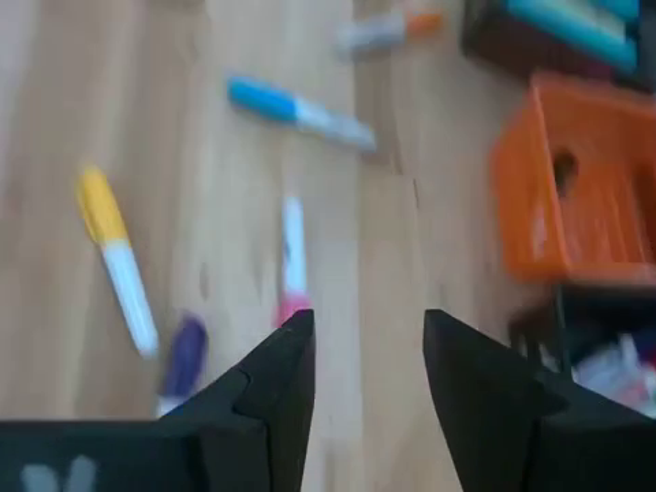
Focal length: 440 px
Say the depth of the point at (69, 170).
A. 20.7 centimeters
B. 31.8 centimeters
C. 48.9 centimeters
A.
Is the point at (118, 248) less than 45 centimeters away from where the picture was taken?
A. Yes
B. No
A.
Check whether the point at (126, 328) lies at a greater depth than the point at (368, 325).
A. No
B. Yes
A.
